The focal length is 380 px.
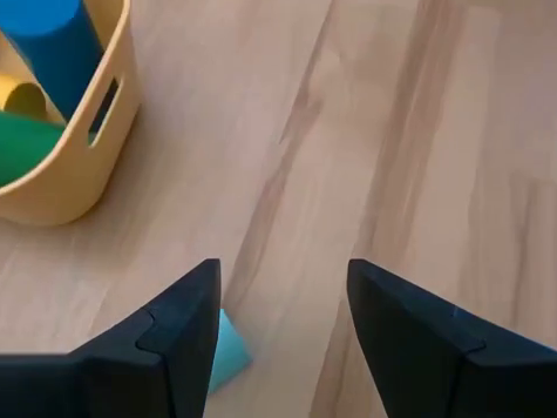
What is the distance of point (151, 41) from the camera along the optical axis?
0.643ft

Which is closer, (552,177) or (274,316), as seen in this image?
(274,316)

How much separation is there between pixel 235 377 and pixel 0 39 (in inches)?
7.93

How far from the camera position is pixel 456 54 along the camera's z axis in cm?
21.4

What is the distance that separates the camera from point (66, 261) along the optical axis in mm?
154

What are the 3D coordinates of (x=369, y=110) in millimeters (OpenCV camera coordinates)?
(45, -49, 196)

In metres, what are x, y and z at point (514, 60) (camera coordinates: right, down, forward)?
(0.127, -0.080, 0.216)

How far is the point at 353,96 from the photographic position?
198mm

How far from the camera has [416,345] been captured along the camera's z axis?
2.77 inches

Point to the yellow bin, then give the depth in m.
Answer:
[68, 175], 0.122 m

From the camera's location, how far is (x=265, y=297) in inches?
6.28

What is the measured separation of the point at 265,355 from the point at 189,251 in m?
0.053

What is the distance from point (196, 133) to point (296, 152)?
49 mm

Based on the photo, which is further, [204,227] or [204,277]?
[204,227]

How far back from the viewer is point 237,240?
0.166 m

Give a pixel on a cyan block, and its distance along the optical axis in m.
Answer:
(229, 350), 0.144 m

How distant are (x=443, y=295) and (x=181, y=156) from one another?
13.2 cm

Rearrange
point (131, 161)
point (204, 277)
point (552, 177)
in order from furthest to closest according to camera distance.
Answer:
1. point (552, 177)
2. point (131, 161)
3. point (204, 277)

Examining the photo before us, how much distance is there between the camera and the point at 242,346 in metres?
0.146
